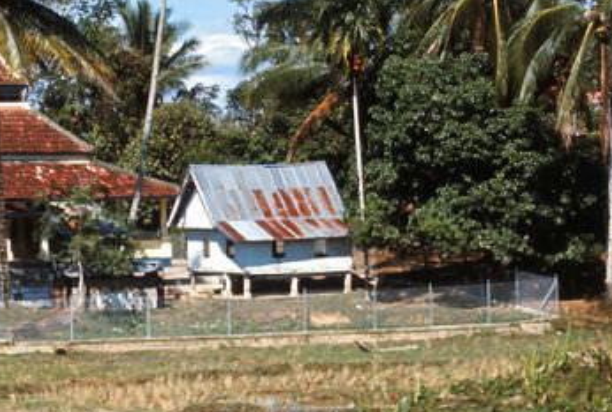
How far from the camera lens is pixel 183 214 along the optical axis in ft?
147

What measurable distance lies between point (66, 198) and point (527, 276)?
12.8 meters

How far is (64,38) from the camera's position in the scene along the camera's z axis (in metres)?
36.4

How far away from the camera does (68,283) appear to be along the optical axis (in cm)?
4056

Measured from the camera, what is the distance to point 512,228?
40433 millimetres

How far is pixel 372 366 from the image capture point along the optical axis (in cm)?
3000

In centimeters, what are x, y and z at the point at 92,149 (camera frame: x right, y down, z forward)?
(-697, -185, 4606)

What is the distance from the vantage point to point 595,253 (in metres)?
42.1

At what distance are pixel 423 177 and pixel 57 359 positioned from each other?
15034mm

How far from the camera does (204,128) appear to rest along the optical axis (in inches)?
2333

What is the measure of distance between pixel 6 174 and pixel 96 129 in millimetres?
17261

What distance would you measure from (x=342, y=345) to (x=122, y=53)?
30005 mm

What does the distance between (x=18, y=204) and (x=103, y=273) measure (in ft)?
14.4

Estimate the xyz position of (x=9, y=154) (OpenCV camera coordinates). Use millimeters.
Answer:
(-9350, -1620, 44198)

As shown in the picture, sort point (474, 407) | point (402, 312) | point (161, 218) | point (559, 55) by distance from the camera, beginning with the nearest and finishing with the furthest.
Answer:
1. point (474, 407)
2. point (402, 312)
3. point (559, 55)
4. point (161, 218)

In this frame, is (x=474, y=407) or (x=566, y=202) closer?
(x=474, y=407)

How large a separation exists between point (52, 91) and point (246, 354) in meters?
35.0

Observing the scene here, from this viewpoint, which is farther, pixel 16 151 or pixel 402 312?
pixel 16 151

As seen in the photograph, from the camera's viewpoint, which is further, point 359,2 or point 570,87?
point 359,2

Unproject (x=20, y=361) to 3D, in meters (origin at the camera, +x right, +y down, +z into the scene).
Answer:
(-6.27, 3.43, 30.82)

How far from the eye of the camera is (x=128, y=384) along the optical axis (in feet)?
90.3

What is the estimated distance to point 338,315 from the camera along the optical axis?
3618cm

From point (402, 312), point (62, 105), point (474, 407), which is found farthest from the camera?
point (62, 105)
